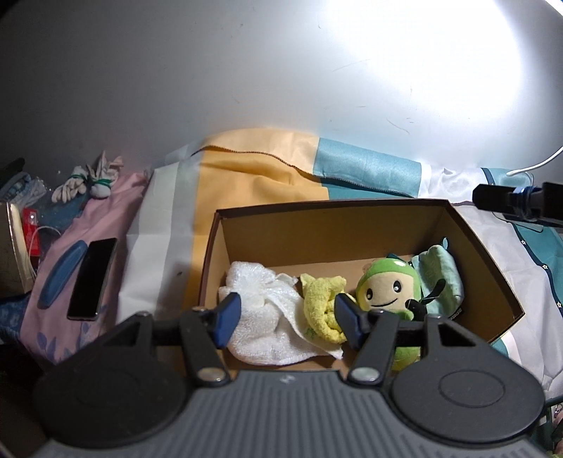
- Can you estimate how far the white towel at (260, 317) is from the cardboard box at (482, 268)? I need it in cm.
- 27 cm.
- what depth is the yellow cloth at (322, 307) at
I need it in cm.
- 28 cm.
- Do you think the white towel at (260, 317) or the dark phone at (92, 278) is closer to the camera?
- The white towel.
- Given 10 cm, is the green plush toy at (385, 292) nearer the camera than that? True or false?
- False.
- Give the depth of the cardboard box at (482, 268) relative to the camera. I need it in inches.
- 10 in.
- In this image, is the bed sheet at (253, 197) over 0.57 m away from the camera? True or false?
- False.
